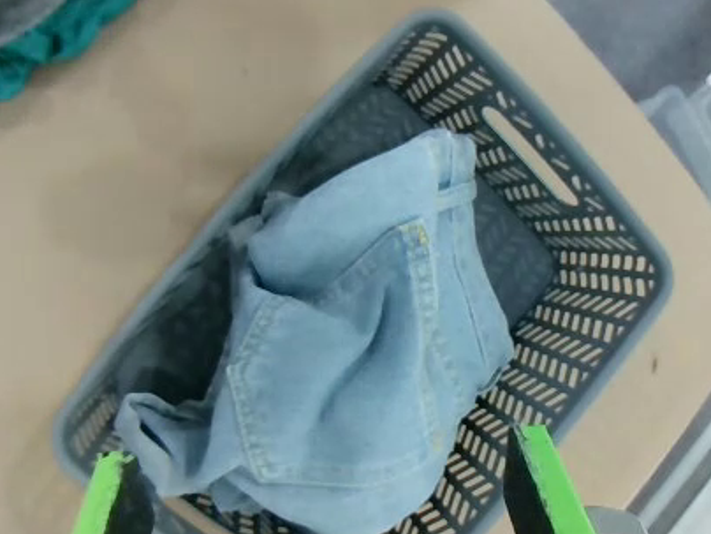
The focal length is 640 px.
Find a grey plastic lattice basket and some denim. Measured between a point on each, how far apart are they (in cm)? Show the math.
Grey plastic lattice basket: pixel (578, 272), depth ≈ 44.3 cm
Denim: pixel (370, 333), depth ≈ 30.7 cm
Offset in the image plane ≈ 13.4 cm
Depth offset = 44.3 − 30.7 = 13.6 cm
Total distance = √(offset in the image plane² + depth offset²) = √(13.4² + 13.6²) = 19.1 cm
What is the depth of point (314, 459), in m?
0.304
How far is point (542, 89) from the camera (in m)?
0.460
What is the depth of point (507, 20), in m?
0.445
